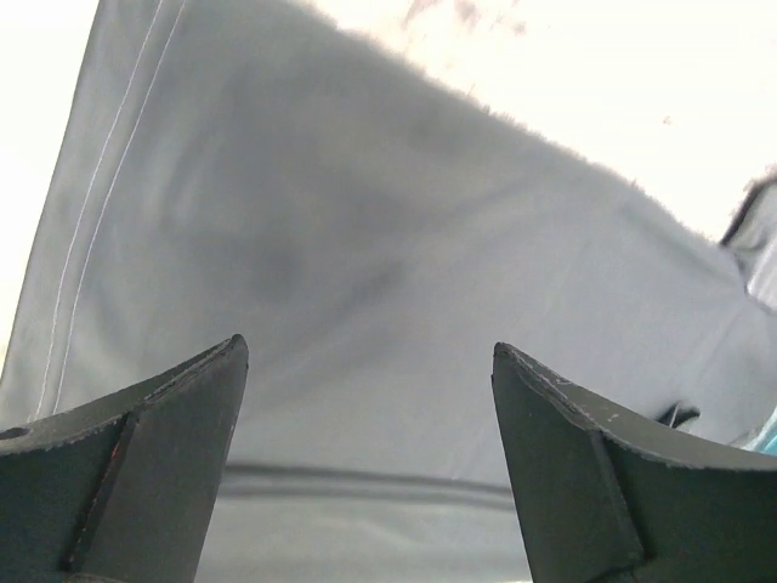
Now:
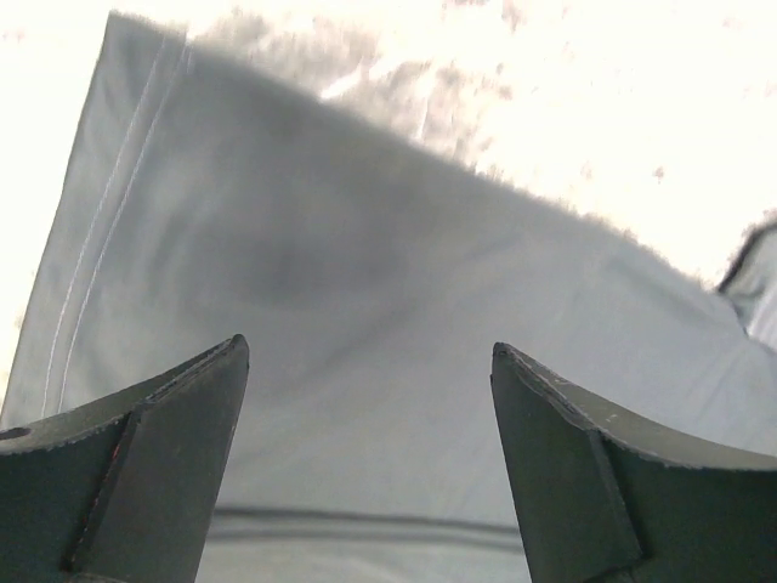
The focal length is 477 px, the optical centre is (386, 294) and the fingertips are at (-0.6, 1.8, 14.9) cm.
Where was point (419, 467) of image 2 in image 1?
[428, 425]
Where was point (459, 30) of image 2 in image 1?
out of view
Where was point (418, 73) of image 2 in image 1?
[436, 3]
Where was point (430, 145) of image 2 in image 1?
[444, 82]
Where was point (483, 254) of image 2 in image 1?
[493, 201]
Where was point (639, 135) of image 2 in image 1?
[646, 79]
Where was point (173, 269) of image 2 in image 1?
[182, 206]
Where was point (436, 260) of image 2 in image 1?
[445, 207]
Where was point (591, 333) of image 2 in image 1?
[599, 286]
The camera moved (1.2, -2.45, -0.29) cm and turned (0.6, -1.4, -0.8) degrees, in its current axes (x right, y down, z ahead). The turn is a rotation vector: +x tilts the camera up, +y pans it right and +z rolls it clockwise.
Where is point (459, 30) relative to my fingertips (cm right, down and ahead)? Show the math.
Match in image 1: out of view, so can't triangulate
Estimated depth ≈ 19.3 cm
Right of the camera = (x − centre x) × depth / focal length = (459 − 386) × 19.3 / 477 = 3.0 cm
Down from the camera = (y − centre y) × depth / focal length = (30 − 294) × 19.3 / 477 = -10.7 cm
Offset = (right, down, depth) − fingertips = (3.0, -10.7, 19.3) − (-0.6, 1.8, 14.9) = (3.6, -12.5, 4.4) cm
Would closing now pinch that exact spot? no
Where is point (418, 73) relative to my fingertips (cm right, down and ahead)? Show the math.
Match in image 1: (436, 3)
Lens distortion: small
Without the rotation = (436, 3) rotated by (-0.6, 1.4, 0.8) degrees = (451, 10)
Shift in y = 10 − 73 = -63 px
Pixels from centre = 10 − 294 = -284 px
Depth = (focal length × move down − pixels from centre × move ahead) / shift = (477 × (-2.45) − (-284) × (-0.29)) / (-63) = (-1168.65 − 82.36) / (-63) = -1251.01 / (-63) = 19.9 cm
Right of the camera = (x − centre x) × depth / focal length = (418 − 386) × 19.9 / 477 = 1.3 cm
Down from the camera = (y − centre y) × depth / focal length = (73 − 294) × 19.9 / 477 = -9.2 cm
Offset = (right, down, depth) − fingertips = (1.3, -9.2, 19.9) − (-0.6, 1.8, 14.9) = (1.9, -11.0, 5.0) cm
Would closing now pinch that exact spot? no
